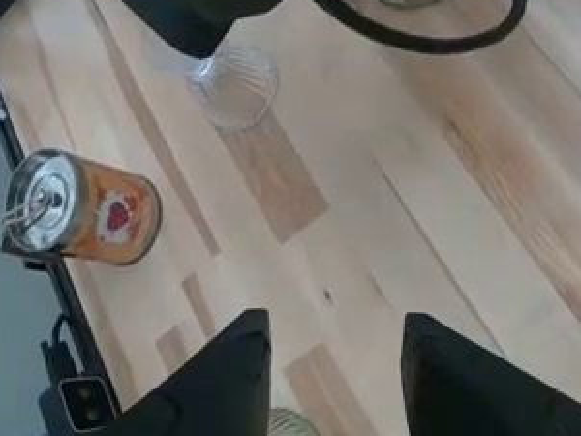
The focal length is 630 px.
> What's the depth of the spot at 134,218 in this frame (cm)? Answer in a sentence.
That's 48.1 centimetres.
> Who's farther from the camera here, the spot at 413,200 or the spot at 219,210? Tell me briefly.
The spot at 219,210.
> Can you see whether the orange tin at 78,210 or the spot at 490,285 is farther from the camera? Tell me briefly.
The orange tin at 78,210, I'd say.
> From the camera's point of view, which is nearer: the spot at 490,169 or the spot at 241,249? Tell me briefly.
Closer: the spot at 490,169
> Can you tell how far the spot at 430,305 is from the camera (cm)? Tell me briefly.
About 39.0 centimetres from the camera.
